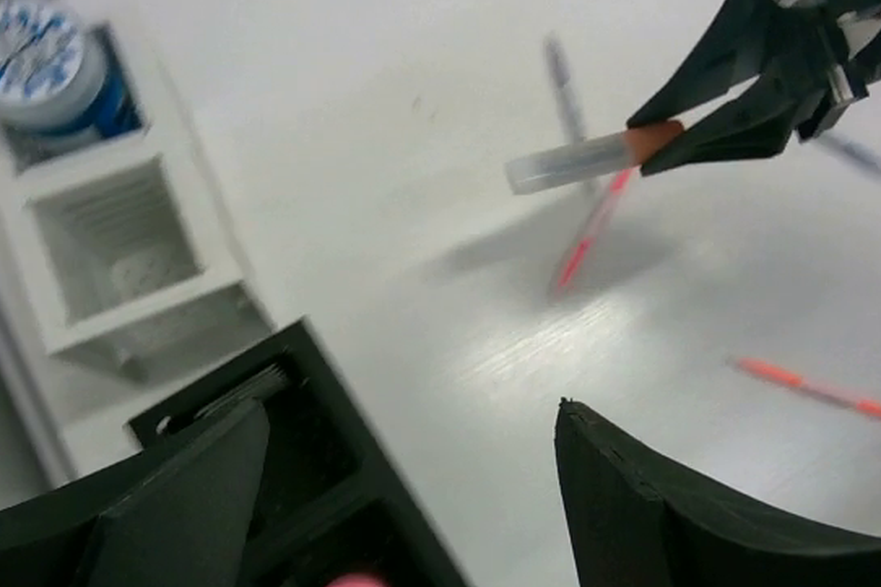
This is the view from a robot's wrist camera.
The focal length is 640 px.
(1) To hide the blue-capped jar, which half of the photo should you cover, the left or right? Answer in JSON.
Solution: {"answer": "left"}
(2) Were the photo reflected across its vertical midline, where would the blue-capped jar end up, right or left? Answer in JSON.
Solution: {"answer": "right"}
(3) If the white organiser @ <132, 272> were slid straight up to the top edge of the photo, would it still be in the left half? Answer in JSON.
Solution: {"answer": "yes"}
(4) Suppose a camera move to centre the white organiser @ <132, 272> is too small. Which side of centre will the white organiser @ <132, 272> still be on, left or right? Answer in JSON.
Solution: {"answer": "left"}
